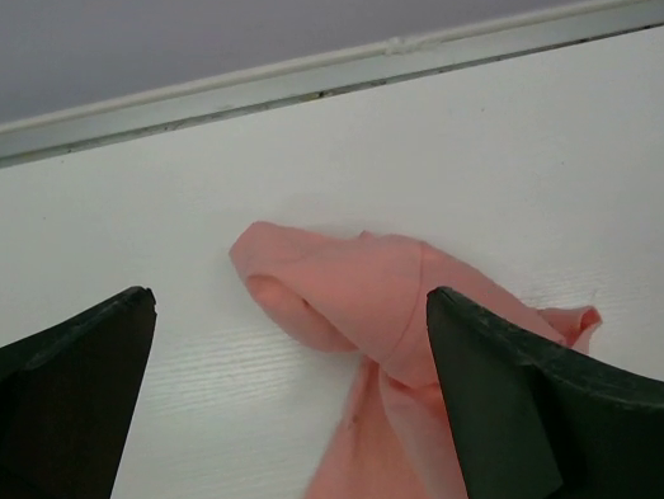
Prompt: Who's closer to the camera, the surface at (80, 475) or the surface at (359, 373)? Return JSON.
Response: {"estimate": "surface at (80, 475)"}

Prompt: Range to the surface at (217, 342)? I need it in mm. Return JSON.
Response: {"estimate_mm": 354}

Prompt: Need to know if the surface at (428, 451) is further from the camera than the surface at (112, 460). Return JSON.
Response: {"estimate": true}

